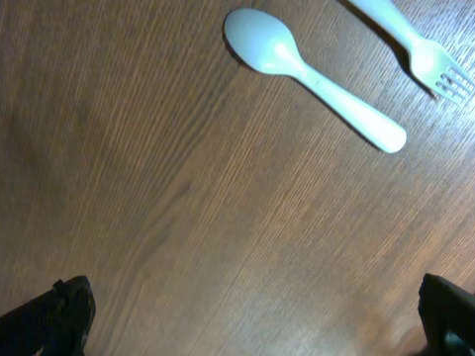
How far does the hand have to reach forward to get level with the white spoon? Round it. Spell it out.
Six inches
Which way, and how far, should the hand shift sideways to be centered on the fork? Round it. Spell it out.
Five inches right
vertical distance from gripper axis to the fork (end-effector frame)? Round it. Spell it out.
Two inches up
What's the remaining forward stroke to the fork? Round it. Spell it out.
Seven inches
